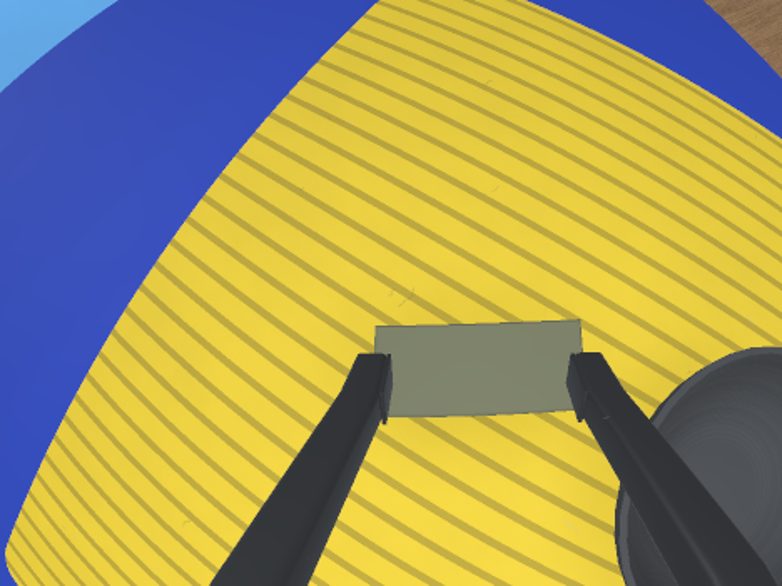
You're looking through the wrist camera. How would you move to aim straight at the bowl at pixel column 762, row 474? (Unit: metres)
0.149 to the right; 0.083 down
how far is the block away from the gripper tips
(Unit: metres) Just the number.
0.035
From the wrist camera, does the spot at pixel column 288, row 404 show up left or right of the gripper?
left
